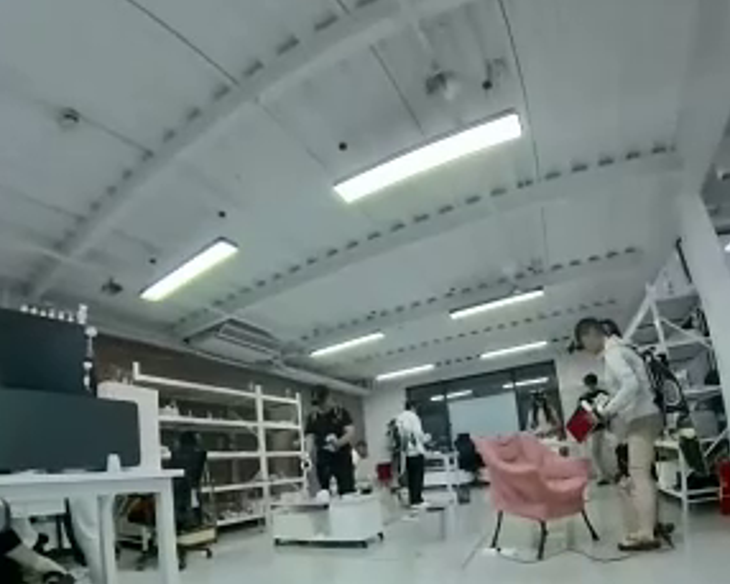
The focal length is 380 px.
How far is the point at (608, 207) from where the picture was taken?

12.7 ft.

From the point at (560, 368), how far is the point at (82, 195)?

20.3 ft.

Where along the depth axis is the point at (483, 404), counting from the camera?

18.0 ft.

